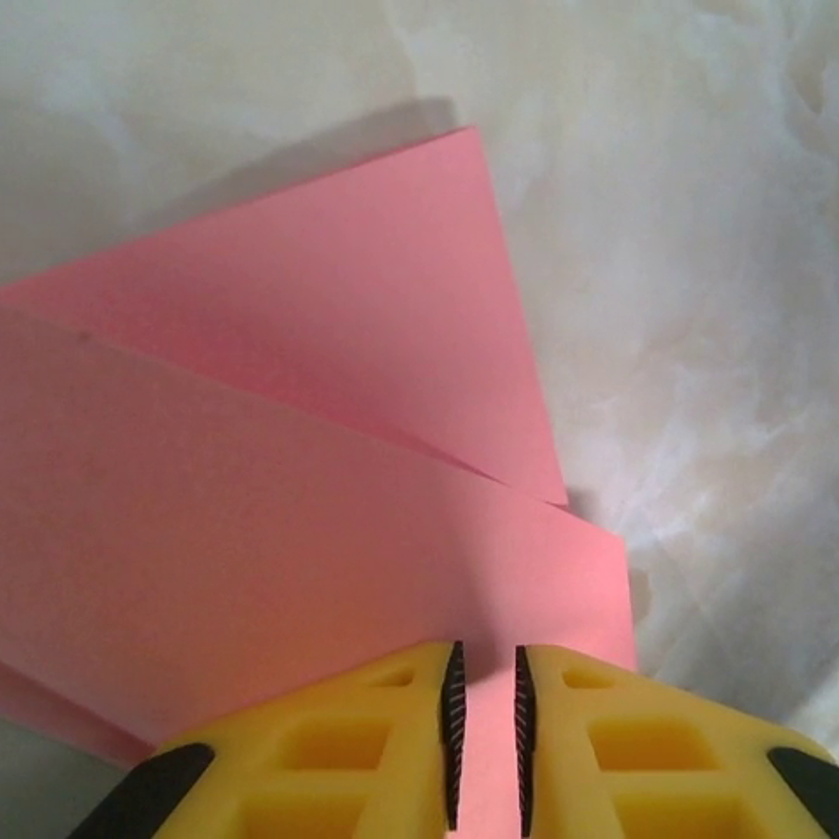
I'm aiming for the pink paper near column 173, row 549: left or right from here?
From what I can see, left.
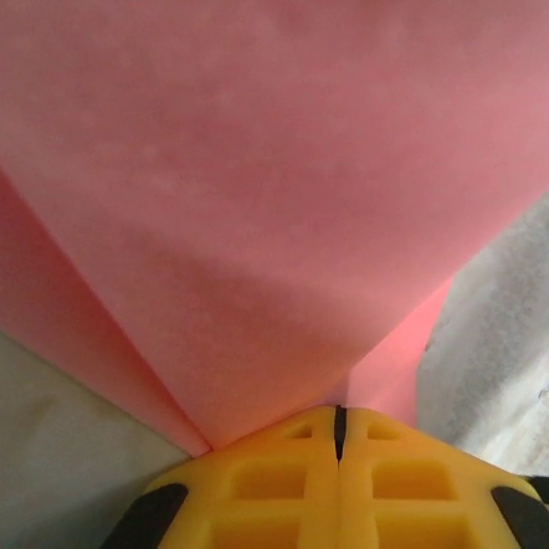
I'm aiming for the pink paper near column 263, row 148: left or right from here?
From what I can see, left.
